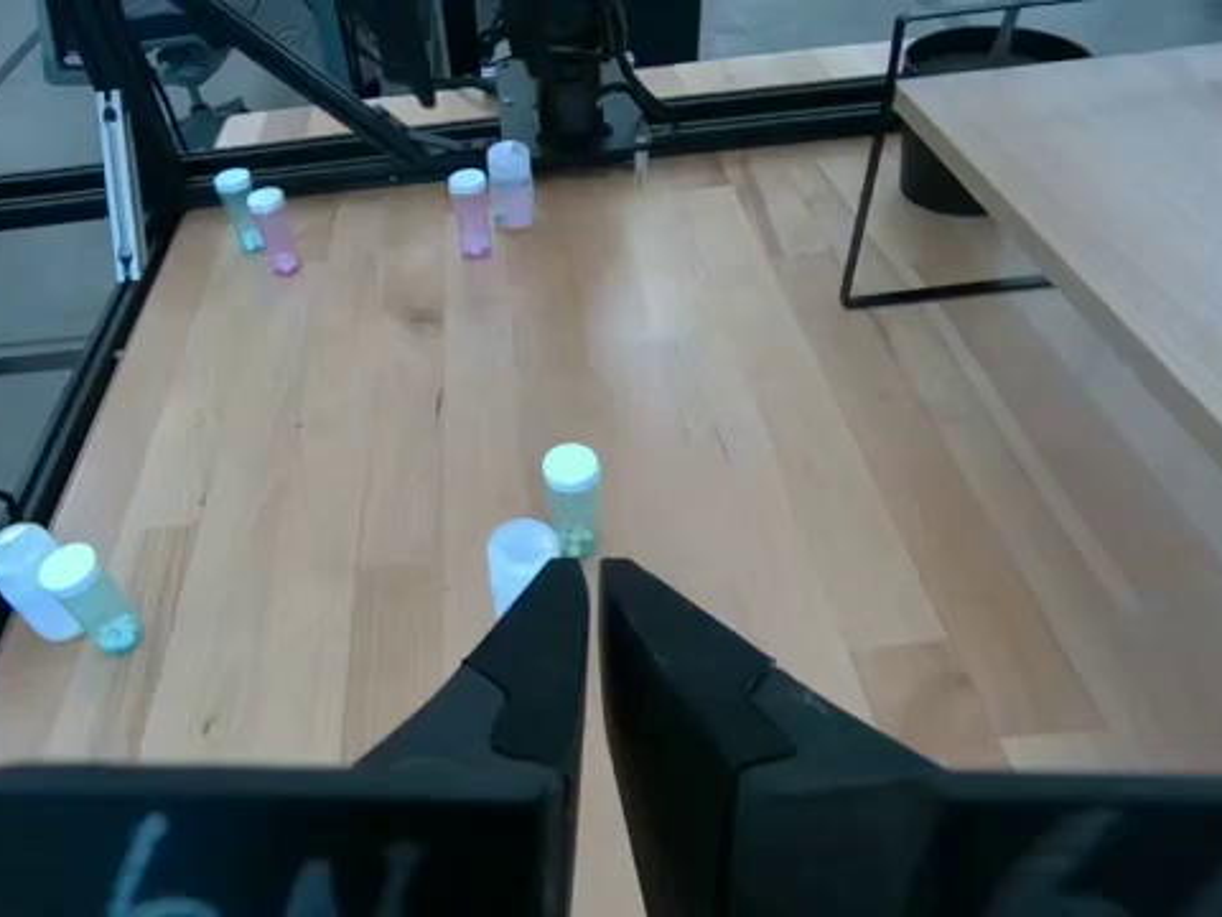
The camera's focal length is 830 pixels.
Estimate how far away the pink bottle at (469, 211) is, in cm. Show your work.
True size: about 6.5 cm
Opposite edges: (467, 169), (472, 258)
Apparent size = sqrt((472 - 467)^2 + (258 - 169)^2) = 89 px
Depth = focal length * true size / apparent size = 830 * 6.5 / 89 = 60.6 cm
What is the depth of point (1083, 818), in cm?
3.4
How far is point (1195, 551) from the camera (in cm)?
39.8
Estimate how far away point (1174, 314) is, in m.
0.299
